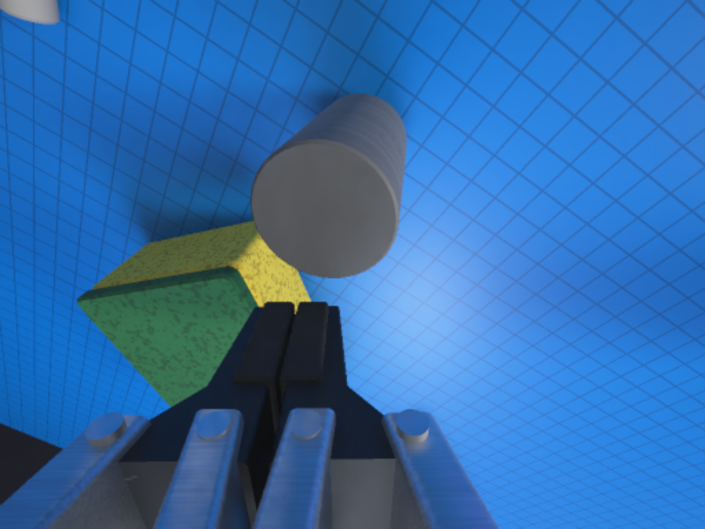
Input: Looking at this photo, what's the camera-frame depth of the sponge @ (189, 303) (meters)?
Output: The sponge @ (189, 303) sits about 0.110 m away.
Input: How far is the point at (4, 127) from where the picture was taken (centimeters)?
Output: Roughly 13.0 cm.
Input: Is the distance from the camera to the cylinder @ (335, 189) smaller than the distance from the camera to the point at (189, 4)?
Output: yes
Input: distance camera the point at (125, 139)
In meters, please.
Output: Estimated at 0.125 m.
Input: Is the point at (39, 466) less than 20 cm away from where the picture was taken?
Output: no
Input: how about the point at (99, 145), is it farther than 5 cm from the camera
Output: yes
